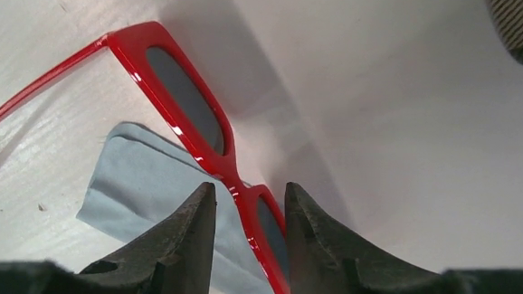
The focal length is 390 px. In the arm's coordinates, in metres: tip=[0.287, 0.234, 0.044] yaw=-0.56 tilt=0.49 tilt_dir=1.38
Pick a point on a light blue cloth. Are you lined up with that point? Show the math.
Light blue cloth: pixel (147, 176)
Spot straight below the gripper: (263, 151)
Offset right in the image ≈ -0.058 m
Offset up in the image ≈ -0.018 m
Image right, in the arm's axes = (cos(yaw), sin(yaw)) = (cos(-0.56), sin(-0.56)) = (0.847, -0.531)
Image up, in the arm's axes = (-sin(yaw), cos(yaw)) = (0.531, 0.847)
Move = offset right * image right + offset up * image up = -0.058 * (0.847, -0.531) + (-0.018) * (0.531, 0.847) = (-0.059, 0.016) m
New position = tip + move = (0.287, 0.234) + (-0.059, 0.016) = (0.228, 0.250) m
Length of the move = sqrt((-0.059)^2 + 0.016^2) = 0.061 m
Lined up (within 0.02 m)? 0.061 >= 0.02, so no
